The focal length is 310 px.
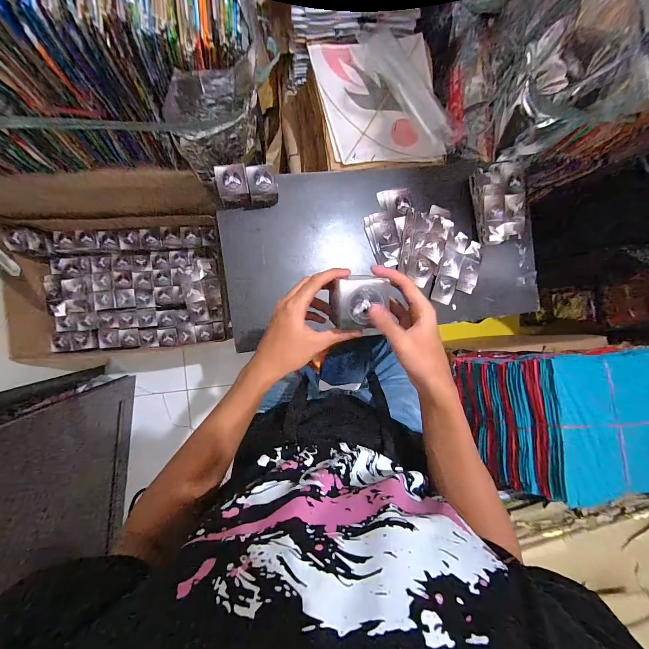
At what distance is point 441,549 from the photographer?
0.714ft

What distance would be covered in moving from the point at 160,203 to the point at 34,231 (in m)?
0.356

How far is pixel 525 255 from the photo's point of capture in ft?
2.683

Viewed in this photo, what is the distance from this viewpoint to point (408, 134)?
87.9 cm

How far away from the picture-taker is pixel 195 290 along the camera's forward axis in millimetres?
971

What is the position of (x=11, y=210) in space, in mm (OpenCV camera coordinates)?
(-796, -291, 784)

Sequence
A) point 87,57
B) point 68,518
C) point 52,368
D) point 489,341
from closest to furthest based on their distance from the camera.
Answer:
1. point 87,57
2. point 52,368
3. point 68,518
4. point 489,341

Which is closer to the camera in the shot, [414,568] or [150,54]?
[414,568]

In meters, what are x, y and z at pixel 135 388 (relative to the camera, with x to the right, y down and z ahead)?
(-0.816, 0.276, 1.330)

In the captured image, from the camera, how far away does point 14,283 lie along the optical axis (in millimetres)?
860

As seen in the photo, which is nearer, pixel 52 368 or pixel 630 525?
pixel 630 525

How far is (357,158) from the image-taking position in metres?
0.853

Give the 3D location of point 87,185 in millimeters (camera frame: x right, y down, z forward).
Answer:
(-598, -350, 776)

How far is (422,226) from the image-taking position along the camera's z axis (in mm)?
754

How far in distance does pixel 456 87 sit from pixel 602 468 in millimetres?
1101

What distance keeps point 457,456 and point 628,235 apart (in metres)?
1.228

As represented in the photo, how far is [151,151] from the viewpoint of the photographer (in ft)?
1.991

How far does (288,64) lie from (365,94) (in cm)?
37.3

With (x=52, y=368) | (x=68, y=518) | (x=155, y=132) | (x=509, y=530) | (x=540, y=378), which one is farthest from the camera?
(x=68, y=518)

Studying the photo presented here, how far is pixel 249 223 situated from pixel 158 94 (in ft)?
0.873

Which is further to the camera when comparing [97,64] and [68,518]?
[68,518]

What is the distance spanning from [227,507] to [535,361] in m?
0.844

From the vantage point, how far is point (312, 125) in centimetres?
100.0
